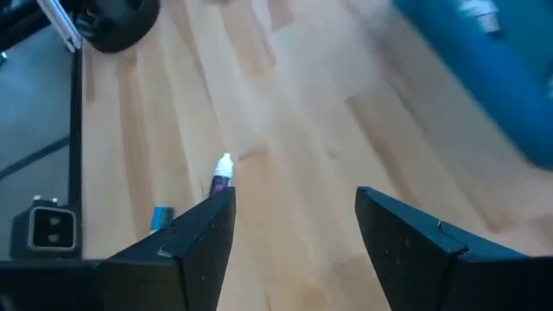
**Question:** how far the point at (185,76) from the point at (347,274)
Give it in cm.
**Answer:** Somewhere around 29.2 centimeters.

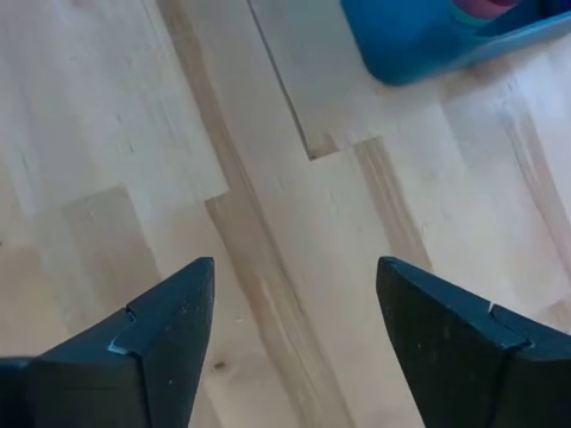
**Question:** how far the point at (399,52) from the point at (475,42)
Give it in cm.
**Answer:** Somewhere around 3.6 centimeters.

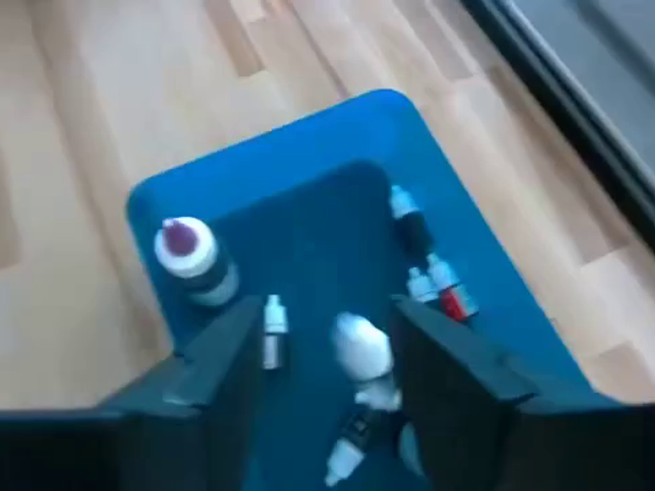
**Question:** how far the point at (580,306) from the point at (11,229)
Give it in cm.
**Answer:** Somewhere around 41.0 centimeters.

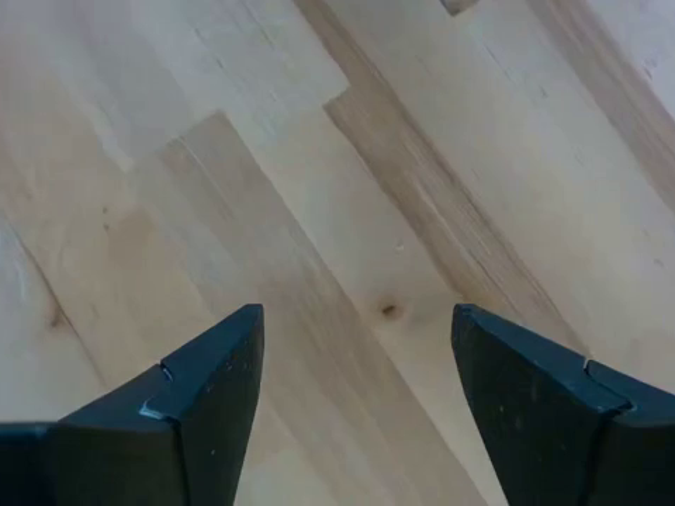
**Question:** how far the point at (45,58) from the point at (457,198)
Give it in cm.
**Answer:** Somewhere around 15.9 centimeters.

